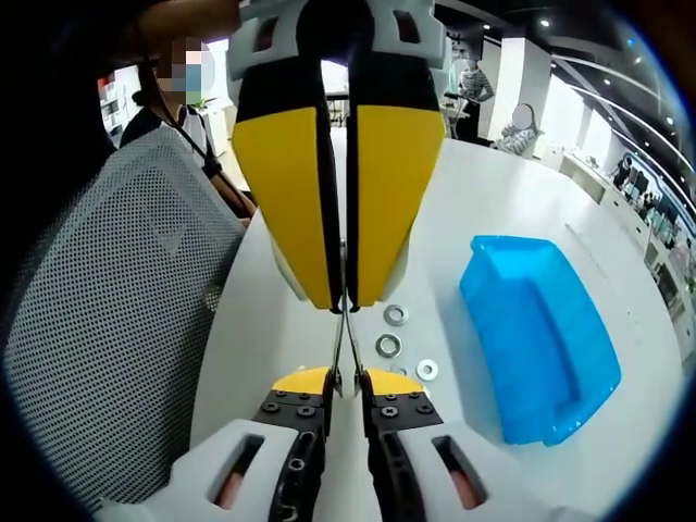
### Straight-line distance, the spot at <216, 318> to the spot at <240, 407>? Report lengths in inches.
3.1

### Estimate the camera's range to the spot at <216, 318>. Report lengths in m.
0.166

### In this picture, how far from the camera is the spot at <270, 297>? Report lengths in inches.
7.2

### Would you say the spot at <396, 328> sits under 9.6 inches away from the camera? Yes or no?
yes

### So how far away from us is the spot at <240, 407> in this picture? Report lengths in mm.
119

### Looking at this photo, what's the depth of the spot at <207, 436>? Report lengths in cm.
9.9

